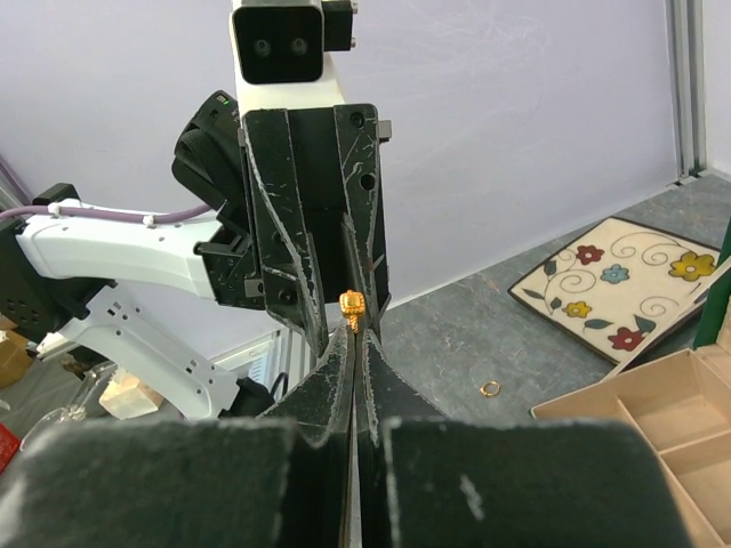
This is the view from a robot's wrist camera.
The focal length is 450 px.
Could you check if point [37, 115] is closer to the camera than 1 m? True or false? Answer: true
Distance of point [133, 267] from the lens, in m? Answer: 0.381
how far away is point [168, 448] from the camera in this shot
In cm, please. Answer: 3.3
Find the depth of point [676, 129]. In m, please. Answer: 0.725
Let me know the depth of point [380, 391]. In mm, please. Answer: 91
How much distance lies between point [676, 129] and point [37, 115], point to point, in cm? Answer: 99.1
